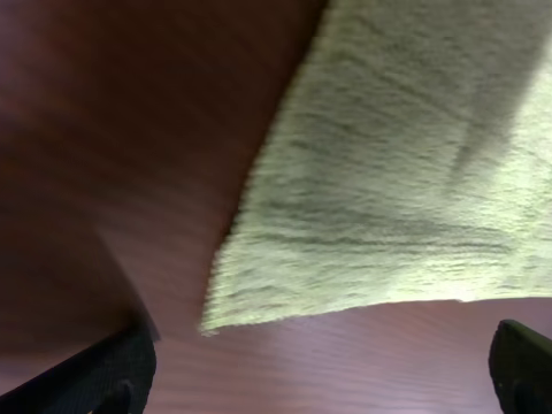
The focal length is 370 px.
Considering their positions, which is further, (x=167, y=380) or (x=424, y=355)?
(x=424, y=355)

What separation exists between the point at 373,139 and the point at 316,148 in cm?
1.8

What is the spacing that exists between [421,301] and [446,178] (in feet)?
0.25

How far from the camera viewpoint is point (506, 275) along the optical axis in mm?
212

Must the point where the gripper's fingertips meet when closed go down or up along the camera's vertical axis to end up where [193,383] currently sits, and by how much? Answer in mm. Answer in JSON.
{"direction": "down", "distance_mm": 24}

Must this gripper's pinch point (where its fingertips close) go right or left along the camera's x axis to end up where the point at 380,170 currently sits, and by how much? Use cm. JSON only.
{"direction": "right", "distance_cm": 2.2}

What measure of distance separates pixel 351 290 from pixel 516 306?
0.21m

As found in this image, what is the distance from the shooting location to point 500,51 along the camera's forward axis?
0.10m

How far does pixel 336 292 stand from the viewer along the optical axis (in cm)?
13.1

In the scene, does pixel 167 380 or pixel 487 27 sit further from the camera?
pixel 167 380

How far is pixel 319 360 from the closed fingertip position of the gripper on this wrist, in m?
0.07

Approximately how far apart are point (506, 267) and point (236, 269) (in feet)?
0.58

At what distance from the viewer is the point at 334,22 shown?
0.252ft

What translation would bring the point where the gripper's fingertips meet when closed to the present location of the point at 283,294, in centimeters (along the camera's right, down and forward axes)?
(-0.6, -0.6, 2.3)

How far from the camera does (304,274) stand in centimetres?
11.7

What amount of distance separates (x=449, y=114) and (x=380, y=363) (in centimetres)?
14.2

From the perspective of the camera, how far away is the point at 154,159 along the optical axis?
0.250ft

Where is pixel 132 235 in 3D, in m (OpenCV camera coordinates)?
(-0.030, 0.006, 0.084)

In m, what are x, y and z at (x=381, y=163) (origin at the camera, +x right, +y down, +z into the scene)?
(0.031, -0.013, 0.108)

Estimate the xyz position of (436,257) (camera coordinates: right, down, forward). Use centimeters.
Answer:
(6.9, 2.2, 15.5)

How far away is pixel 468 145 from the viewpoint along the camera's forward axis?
0.12m

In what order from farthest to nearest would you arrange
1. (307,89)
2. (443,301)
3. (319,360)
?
(443,301) > (319,360) > (307,89)

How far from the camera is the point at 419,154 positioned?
4.45 inches

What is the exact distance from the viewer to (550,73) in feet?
0.40

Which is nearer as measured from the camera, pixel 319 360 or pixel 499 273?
pixel 319 360

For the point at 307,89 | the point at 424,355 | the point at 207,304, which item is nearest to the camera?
the point at 307,89
